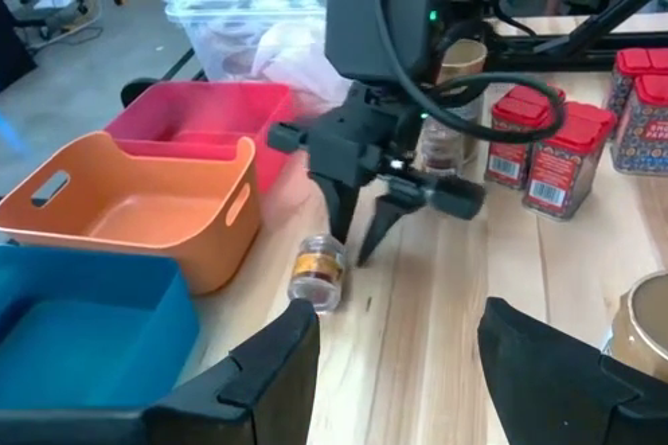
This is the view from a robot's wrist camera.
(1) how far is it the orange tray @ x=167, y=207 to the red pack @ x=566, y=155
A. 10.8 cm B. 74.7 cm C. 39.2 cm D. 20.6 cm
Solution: C
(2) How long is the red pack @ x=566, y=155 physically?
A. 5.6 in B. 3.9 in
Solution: B
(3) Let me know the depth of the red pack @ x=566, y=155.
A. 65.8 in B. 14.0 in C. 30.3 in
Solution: B
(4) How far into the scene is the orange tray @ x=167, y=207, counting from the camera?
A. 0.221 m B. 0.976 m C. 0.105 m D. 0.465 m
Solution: D
